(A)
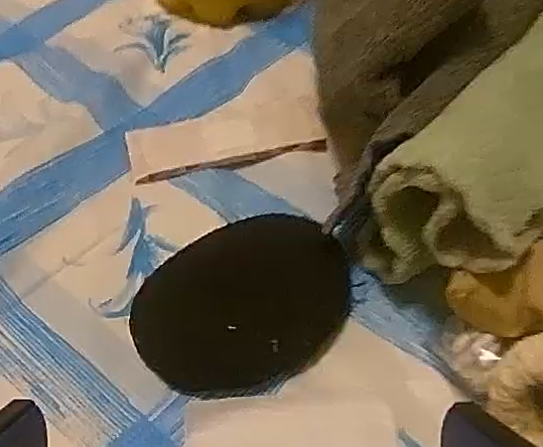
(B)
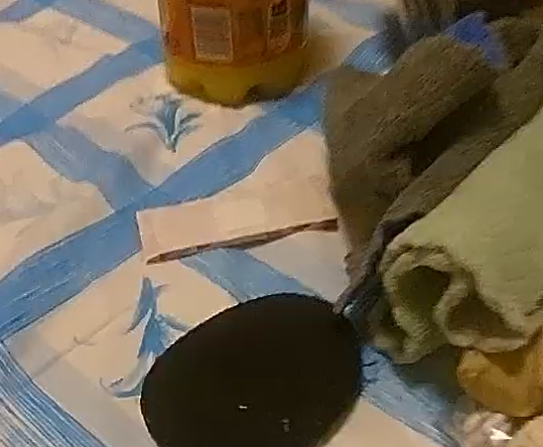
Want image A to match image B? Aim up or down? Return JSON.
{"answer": "up"}
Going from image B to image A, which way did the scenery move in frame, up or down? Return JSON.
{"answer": "up"}
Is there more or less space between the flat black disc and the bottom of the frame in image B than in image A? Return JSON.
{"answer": "less"}
